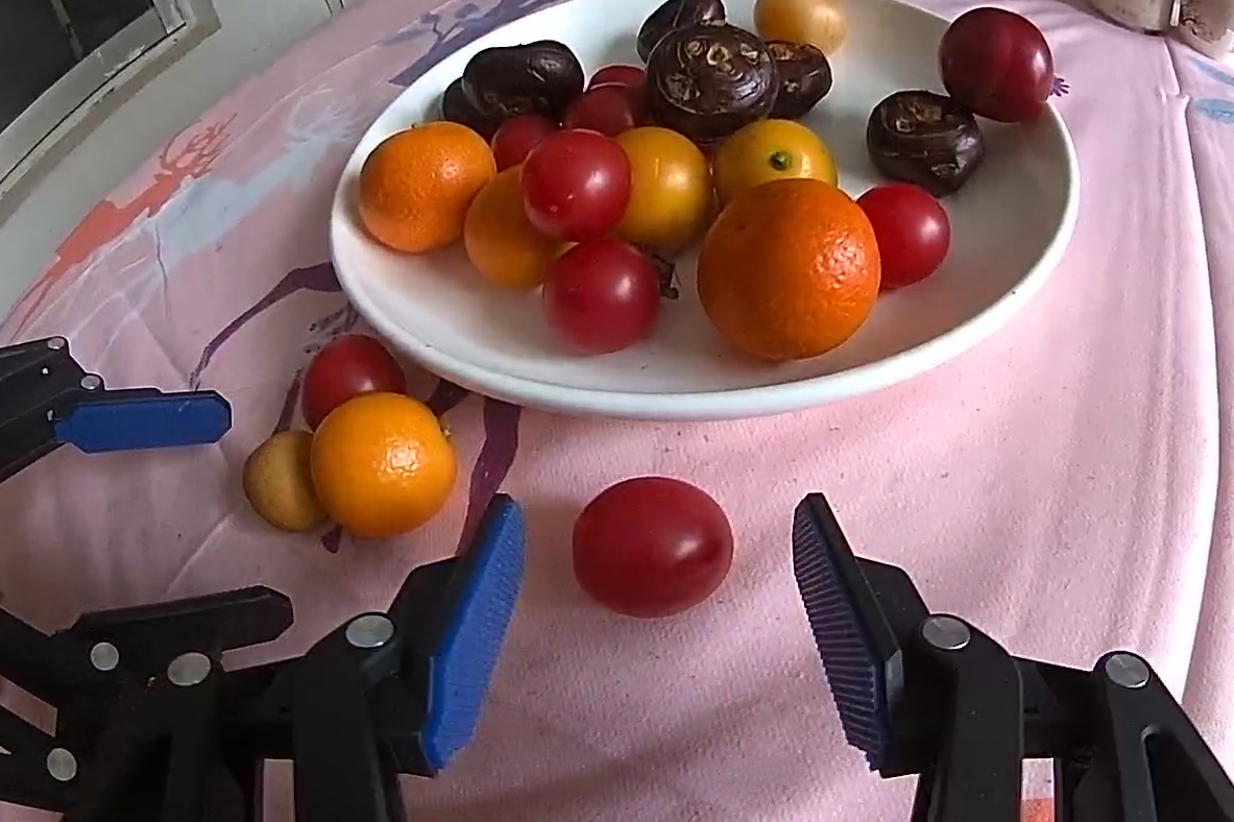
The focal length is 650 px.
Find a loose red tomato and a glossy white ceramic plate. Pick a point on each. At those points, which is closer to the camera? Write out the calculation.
Loose red tomato: pixel (653, 547), depth ≈ 11.9 cm
Glossy white ceramic plate: pixel (974, 266), depth ≈ 16.3 cm
Depths: 11.9 < 16.3
Closer to the camera: loose red tomato
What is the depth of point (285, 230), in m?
0.260
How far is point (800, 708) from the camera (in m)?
0.113
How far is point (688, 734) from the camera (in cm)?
11.3
